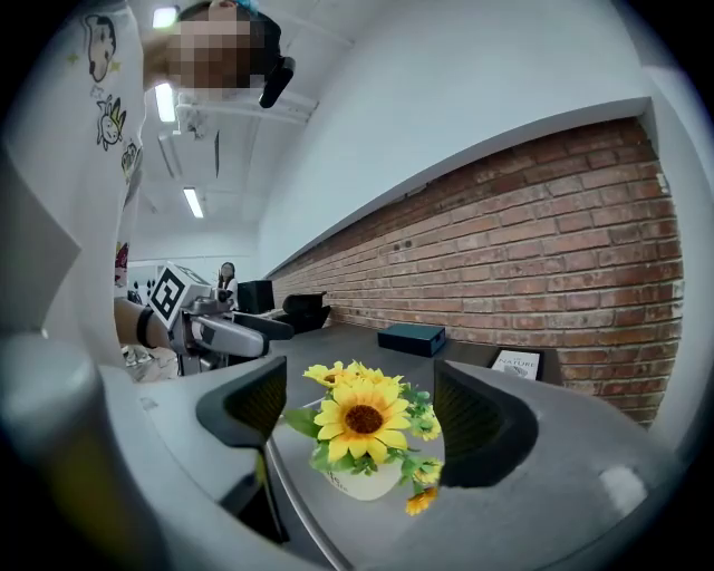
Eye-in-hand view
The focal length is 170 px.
Q: does the spot at pixel (257, 181) sit closer to the lens than the spot at pixel (415, 338) does
A: nope
Q: how far away is the potted flower from the camera in this shot
A: Estimated at 11.4 centimeters.
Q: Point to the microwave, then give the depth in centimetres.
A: This photo doesn't show any microwave.
